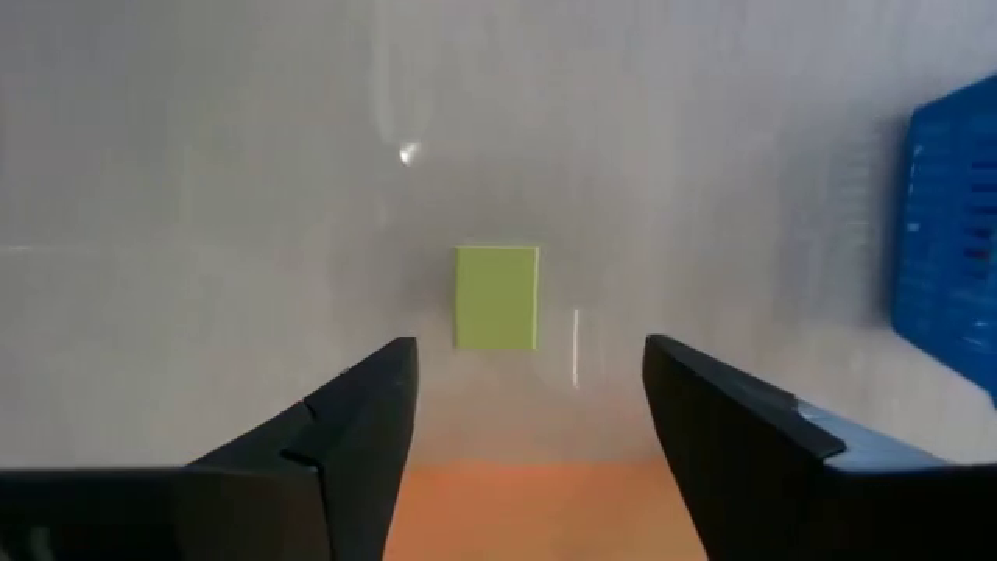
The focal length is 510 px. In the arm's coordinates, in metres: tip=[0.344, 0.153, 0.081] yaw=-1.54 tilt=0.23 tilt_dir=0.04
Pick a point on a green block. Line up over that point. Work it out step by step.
Green block: pixel (497, 296)
Spot straight below the gripper: (526, 301)
Offset right in the image ≈ -0.010 m
Offset up in the image ≈ 0.001 m
Image right, in the arm's axes = (cos(yaw), sin(yaw)) = (cos(-1.54), sin(-1.54)) = (0.031, -1.000)
Image up, in the arm's axes = (-sin(yaw), cos(yaw)) = (1.000, 0.031)
Move = offset right × image right + offset up × image up = -0.010 × (0.031, -1.000) + 0.001 × (1.000, 0.031) = (0.001, 0.010) m
Goal = tip + move = (0.344, 0.153) + (0.001, 0.010) = (0.345, 0.163) m
Distance to move = √(0.001² + 0.010²) = 0.010 m
Lined up before the move (within 0.02 m)? 0.010 < 0.02, so yes
